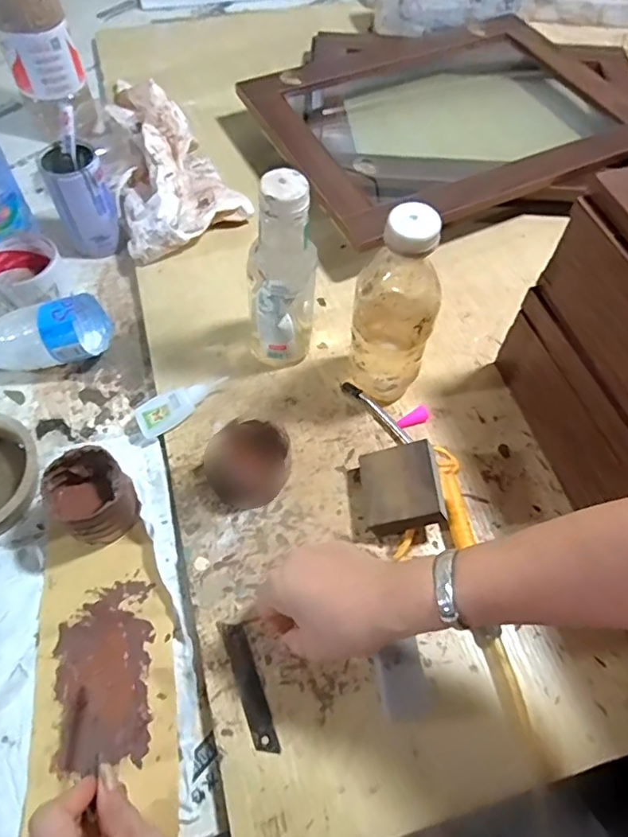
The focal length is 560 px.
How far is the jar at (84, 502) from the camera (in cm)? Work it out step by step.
Opposite edges: (56, 458), (120, 538)
Actual size ~ 8.9 cm
Size in the image = sqrt((120 - 56)**2 + (538 - 458)**2) = 102 px
Depth = focal length * actual size / size in the image = 560 * 8.9 / 102 = 48.9 cm
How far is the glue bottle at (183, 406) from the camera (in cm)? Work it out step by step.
Opposite edges: (139, 429), (226, 377)
Actual size ~ 10.2 cm
Size in the image = sqrt((226 - 139)**2 + (429 - 377)**2) = 101 px
Depth = focal length * actual size / size in the image = 560 * 10.2 / 101 = 56.6 cm
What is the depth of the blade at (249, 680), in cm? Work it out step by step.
Opposite edges: (230, 623), (270, 753)
Actual size ~ 10.6 cm
Size in the image = sqrt((270 - 230)**2 + (753 - 623)**2) = 136 px
Depth = focal length * actual size / size in the image = 560 * 10.6 / 136 = 43.6 cm
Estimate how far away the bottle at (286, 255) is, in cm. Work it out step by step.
Opposite edges: (282, 168), (282, 367)
Actual size ~ 18.4 cm
Size in the image = 367 - 168 = 199 px
Depth = focal length * actual size / size in the image = 560 * 18.4 / 199 = 51.8 cm
